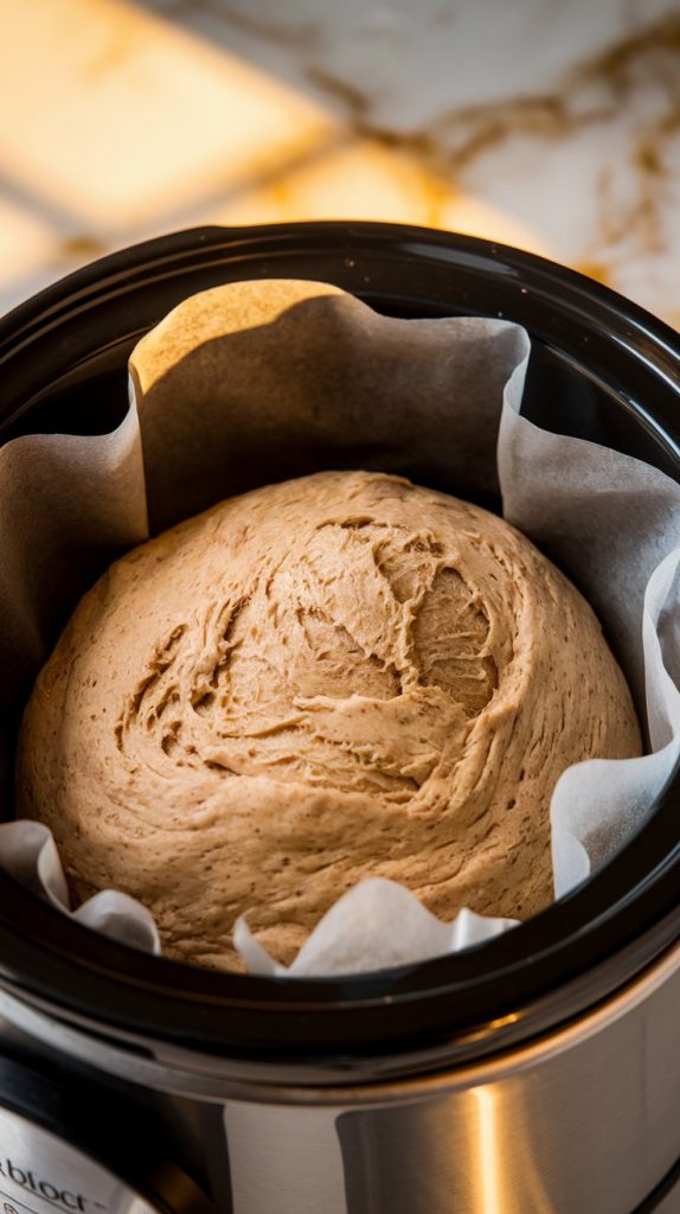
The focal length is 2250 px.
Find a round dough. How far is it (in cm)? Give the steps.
Location: (319, 715)
Edges: (18, 778), (610, 652)
Size in the image = √((610 − 18)² + (778 − 652)²) = 605 px
True size ≈ 19.5 cm
Depth = focal length × true size / size in the image = 2250 × 19.5 / 605 = 72.5 cm
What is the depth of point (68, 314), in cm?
75.8
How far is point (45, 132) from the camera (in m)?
1.055
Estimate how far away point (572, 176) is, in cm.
102.9
